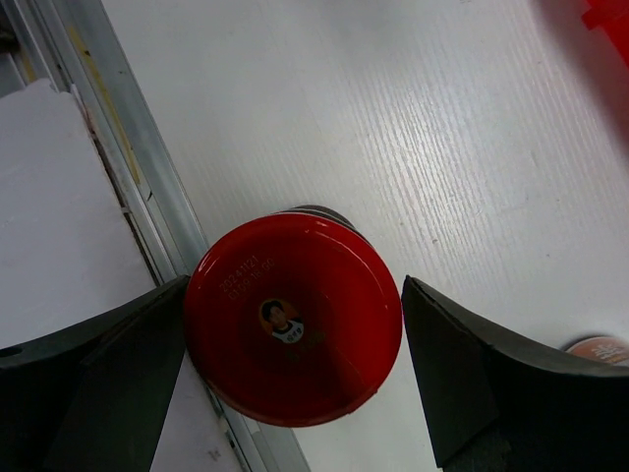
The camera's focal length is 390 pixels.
Query: Let me know the depth of the point at <254, 434>. Measure in millimeters. Just the number.
Result: 263
Query: How much deeper does the point at <493, 177> sit in the image than the point at <340, 251> in millimeters? Just the number.
Result: 126
Query: Please report the distance between the lens and the point at <352, 445>. Measure in millimeters. Just the number.
Result: 260
Query: depth from camera for the red-lidded jar @ <293, 328>
Measure in millimeters. Just the number.
Result: 116
Query: For this image, determine the depth of the point at <588, 205>. Measure in millimeters. Just the number.
Result: 235
Query: Give me the direct distance from the point at <567, 98> to the red-lidded jar @ <293, 328>. Measure in millimeters. Just the number.
Result: 224
